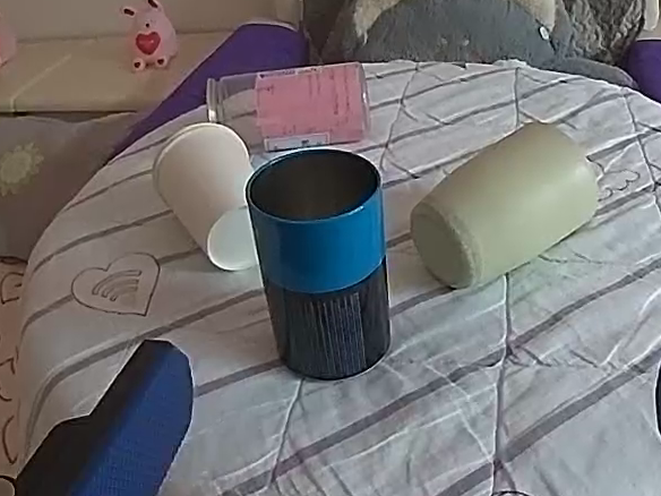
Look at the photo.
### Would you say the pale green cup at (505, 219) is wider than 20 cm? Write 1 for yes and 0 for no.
0

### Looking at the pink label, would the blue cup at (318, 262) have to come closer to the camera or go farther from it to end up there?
Farther

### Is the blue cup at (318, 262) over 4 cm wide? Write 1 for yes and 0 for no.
1

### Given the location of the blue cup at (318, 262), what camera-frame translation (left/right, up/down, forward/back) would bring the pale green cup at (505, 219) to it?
Left by 9.8 cm; down by 1.4 cm; back by 9.1 cm

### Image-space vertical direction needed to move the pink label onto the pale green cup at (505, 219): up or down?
Down

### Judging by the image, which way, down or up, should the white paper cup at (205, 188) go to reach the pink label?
Up

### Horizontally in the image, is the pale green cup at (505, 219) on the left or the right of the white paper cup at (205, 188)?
Right

